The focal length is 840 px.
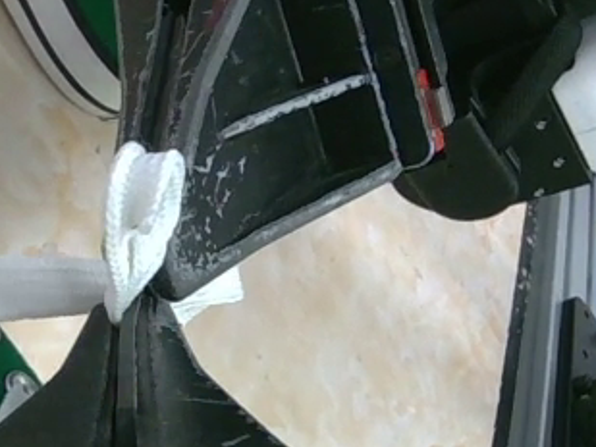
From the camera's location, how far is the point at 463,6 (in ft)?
0.93

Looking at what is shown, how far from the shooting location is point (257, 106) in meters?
0.18

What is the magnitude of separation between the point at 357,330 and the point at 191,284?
26.6 centimetres

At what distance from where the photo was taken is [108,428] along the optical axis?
0.289ft

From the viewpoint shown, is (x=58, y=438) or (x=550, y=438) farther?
(x=550, y=438)

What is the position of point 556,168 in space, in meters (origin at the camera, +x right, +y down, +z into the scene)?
(0.089, -0.020, 0.318)

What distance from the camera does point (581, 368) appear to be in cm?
58.4

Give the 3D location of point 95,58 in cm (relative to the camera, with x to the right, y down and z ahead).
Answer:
(-7.4, -6.1, 29.8)

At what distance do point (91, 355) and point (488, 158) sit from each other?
0.21m

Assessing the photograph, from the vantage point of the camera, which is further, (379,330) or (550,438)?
(550,438)

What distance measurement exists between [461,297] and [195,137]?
1.230ft

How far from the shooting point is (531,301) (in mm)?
598

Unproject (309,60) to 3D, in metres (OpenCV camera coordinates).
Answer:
(0.002, -0.038, 0.200)

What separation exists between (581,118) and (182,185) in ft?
0.63

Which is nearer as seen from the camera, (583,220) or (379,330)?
(379,330)

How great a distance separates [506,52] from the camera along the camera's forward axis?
0.941 feet

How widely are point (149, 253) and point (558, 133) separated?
0.678ft

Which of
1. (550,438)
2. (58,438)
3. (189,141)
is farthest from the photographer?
(550,438)

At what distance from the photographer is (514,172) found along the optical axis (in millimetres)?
312

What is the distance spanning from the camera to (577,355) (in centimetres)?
58.8

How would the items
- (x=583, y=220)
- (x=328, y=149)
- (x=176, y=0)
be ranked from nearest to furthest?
1. (x=176, y=0)
2. (x=328, y=149)
3. (x=583, y=220)

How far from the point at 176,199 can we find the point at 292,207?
41 millimetres

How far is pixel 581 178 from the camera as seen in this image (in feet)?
1.05
